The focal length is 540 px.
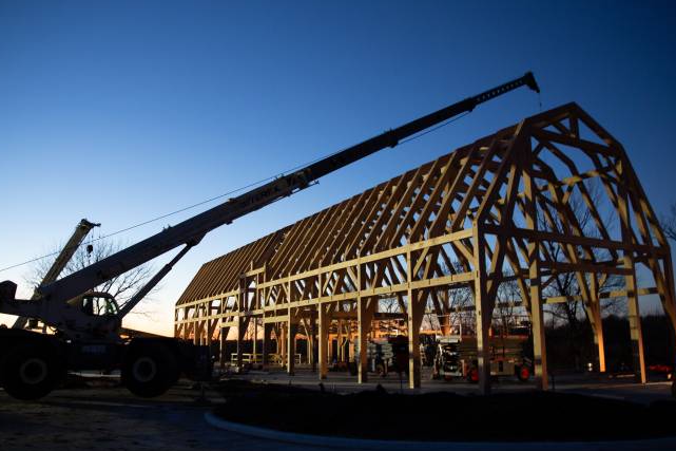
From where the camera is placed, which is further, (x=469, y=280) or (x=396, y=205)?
(x=396, y=205)

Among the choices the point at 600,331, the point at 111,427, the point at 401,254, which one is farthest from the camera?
the point at 600,331

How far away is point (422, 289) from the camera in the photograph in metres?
16.4

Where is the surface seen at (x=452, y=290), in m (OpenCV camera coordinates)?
(7.86, 4.49, 37.03)

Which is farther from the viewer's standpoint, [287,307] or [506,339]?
[287,307]

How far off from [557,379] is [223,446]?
16.4 m

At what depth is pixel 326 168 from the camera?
60.8 feet

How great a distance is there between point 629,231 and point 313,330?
16.0m

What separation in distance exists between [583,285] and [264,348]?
1762 centimetres

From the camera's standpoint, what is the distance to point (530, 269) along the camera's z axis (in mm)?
15332

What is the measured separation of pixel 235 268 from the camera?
35.2 metres

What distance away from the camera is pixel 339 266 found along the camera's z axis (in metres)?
20.5

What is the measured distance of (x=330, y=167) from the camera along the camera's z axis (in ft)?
60.9

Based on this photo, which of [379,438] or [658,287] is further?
[658,287]

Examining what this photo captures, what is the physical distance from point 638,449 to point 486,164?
33.9 ft

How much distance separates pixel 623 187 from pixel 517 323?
1112 cm

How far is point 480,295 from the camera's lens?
1409 centimetres

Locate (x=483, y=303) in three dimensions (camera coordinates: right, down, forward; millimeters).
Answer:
(3759, 2023, 13994)

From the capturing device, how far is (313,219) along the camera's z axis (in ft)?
93.5

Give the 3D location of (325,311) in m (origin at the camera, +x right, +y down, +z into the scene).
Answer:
(-0.51, 3.41, 21.43)

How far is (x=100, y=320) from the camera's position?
14.9 m

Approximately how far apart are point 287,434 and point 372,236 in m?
12.2

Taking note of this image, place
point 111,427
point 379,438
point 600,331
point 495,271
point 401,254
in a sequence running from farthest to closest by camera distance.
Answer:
1. point 600,331
2. point 401,254
3. point 495,271
4. point 111,427
5. point 379,438
